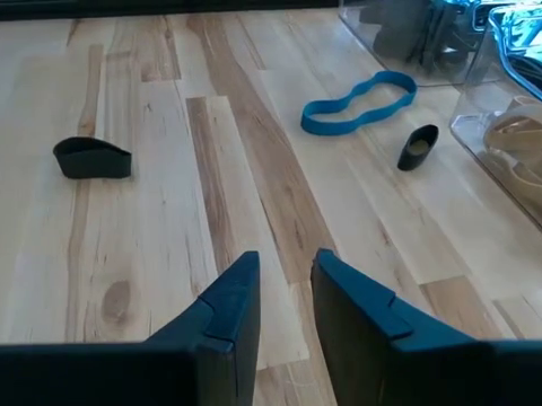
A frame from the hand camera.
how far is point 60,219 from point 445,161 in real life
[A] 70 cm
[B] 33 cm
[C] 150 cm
[B] 33 cm

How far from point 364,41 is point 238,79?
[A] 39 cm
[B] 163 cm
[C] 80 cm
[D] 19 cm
[D] 19 cm

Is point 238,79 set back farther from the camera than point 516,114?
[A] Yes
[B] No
[A] Yes

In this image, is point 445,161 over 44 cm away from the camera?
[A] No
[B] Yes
[A] No

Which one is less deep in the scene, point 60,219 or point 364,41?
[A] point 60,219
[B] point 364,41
[A] point 60,219

